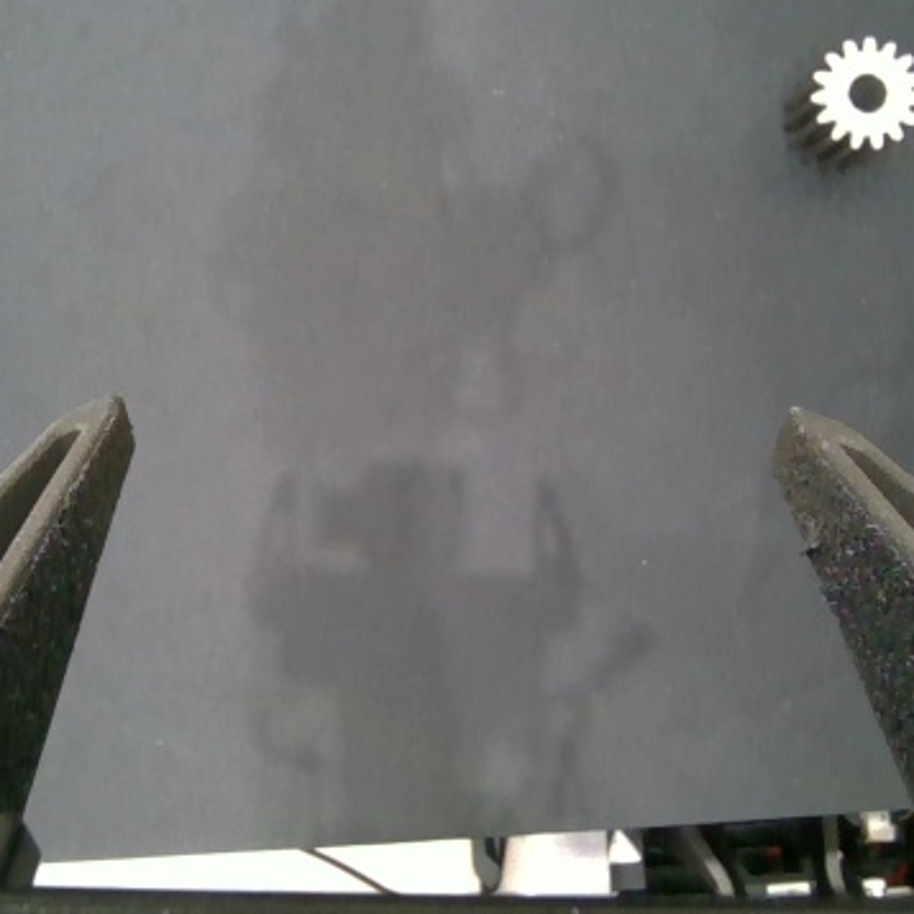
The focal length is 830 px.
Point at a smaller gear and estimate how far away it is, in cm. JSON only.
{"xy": [853, 108], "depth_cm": 31.8}
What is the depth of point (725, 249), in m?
0.344
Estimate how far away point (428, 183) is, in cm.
34.6
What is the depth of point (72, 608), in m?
0.102
